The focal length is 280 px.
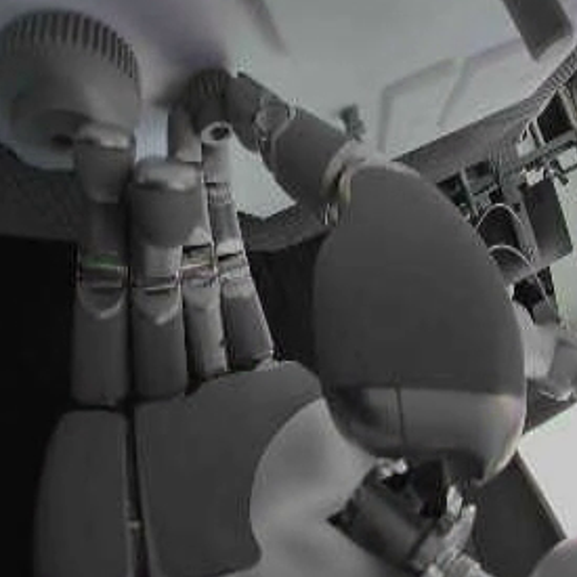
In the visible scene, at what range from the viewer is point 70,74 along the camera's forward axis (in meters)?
0.056

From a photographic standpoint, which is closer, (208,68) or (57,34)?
(57,34)

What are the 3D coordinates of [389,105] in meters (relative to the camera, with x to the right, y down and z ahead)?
(0.068, -0.093, 0.160)

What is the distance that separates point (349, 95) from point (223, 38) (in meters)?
0.089

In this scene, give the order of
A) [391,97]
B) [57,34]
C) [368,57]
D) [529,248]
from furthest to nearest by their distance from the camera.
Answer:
[529,248] > [391,97] > [368,57] > [57,34]

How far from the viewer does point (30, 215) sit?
147mm

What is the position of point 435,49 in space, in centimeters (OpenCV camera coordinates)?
(8.3, -9.9, 11.7)

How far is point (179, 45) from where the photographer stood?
0.079 metres

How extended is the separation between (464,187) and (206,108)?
1.240m

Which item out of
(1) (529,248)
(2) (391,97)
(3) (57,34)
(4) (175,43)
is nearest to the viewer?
(3) (57,34)

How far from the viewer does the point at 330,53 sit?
0.097 metres

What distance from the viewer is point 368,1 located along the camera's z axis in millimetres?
75

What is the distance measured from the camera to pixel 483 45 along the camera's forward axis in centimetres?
12.1

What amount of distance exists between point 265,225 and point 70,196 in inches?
11.33

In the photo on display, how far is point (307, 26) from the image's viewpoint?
3.04 inches

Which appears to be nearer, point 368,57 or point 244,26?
point 244,26

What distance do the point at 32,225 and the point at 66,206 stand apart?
0.131ft

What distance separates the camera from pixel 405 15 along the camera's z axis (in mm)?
87

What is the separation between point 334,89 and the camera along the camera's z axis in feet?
0.444

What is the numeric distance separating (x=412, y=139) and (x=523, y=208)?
1.086m

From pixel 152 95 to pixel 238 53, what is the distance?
0.040m

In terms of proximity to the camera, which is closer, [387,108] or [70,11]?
[70,11]

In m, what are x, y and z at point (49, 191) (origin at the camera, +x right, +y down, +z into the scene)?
(-0.151, -0.040, 0.134)
